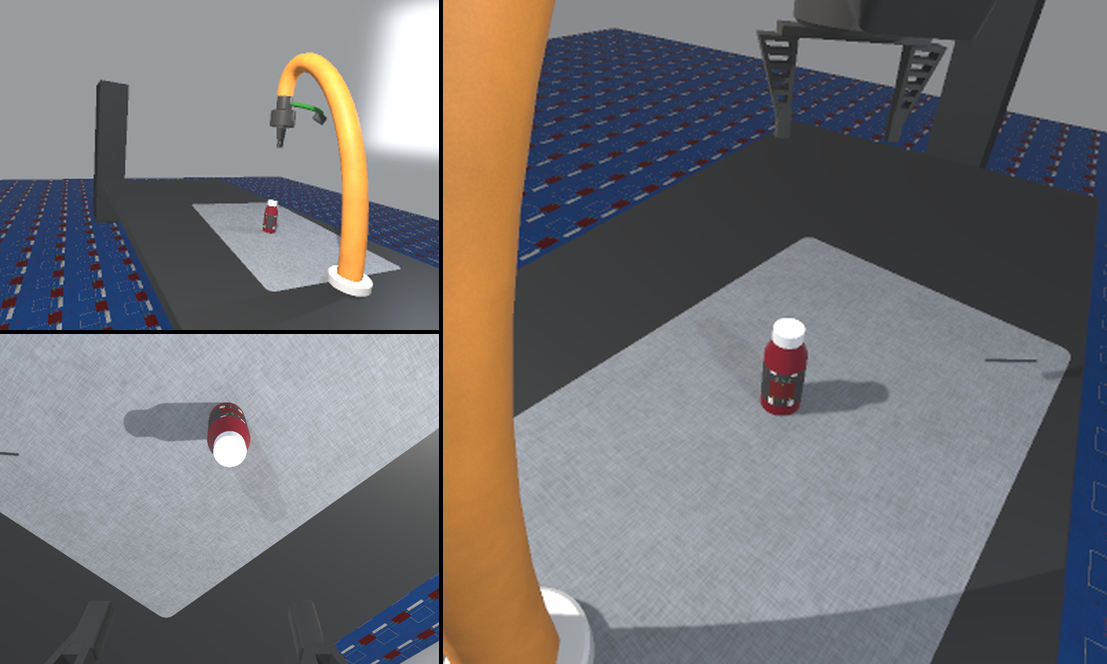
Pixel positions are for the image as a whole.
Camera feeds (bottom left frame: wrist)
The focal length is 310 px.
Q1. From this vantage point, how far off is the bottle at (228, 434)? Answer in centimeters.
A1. 27.5

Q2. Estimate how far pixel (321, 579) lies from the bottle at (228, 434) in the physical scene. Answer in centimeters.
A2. 32.7

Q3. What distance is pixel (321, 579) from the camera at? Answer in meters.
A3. 0.495

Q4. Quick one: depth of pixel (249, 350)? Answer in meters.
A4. 0.331

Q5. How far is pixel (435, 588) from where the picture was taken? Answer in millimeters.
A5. 1538

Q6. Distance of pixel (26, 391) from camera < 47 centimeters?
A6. yes

